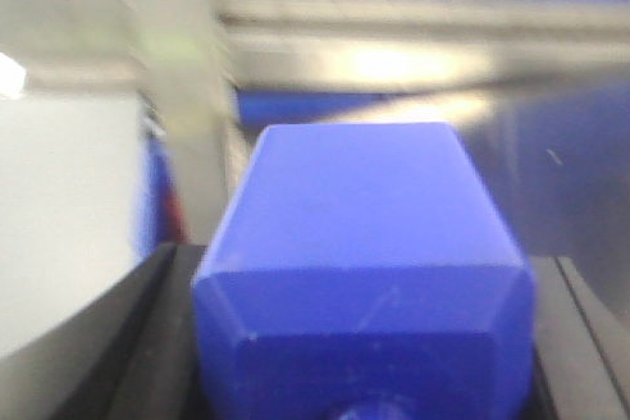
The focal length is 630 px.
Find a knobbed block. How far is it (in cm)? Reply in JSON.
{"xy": [361, 226], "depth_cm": 8.6}
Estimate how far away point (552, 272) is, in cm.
10.1
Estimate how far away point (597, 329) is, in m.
0.088
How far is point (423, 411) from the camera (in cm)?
7.8
